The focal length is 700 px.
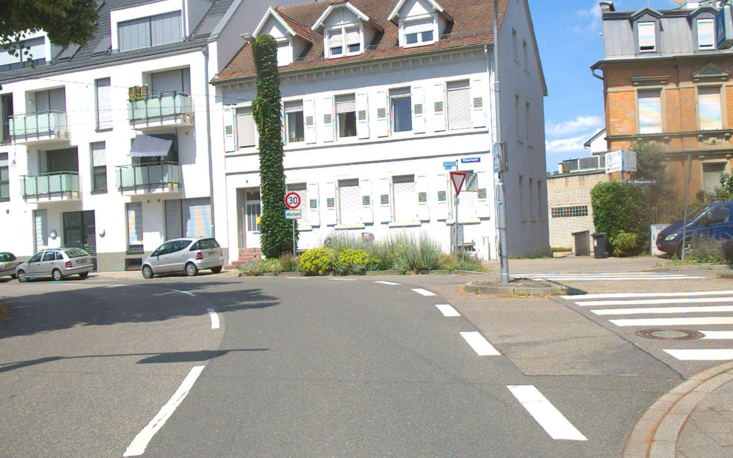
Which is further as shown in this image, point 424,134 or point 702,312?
point 424,134

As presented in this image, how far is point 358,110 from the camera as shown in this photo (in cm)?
3043

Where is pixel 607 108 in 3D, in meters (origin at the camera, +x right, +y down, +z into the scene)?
(10.63, -5.07, 30.49)

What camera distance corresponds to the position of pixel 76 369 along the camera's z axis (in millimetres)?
7685

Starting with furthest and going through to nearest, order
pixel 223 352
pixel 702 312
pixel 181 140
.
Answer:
pixel 181 140 → pixel 702 312 → pixel 223 352

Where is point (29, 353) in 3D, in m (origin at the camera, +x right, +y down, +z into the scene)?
(-4.36, 1.53, 9.05)

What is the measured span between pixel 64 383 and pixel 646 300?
8684mm

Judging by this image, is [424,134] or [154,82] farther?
[154,82]

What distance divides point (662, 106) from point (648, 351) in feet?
83.9

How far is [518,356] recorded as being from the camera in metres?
7.52

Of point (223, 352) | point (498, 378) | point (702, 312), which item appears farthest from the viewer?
point (702, 312)

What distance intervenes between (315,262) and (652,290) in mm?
13054

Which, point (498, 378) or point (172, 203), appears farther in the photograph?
point (172, 203)

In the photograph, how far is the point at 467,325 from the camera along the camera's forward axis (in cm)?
955

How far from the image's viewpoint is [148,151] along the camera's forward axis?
33.3 meters

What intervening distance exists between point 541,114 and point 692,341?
31.6 metres

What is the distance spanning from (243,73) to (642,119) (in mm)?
18204

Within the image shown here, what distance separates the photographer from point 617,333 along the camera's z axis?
8.59 metres

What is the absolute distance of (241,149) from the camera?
108 ft

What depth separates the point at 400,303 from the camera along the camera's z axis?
41.2 ft

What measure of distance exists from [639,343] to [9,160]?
38301mm

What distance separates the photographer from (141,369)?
7476 millimetres

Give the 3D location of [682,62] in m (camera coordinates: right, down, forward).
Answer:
(13.80, -6.90, 30.10)
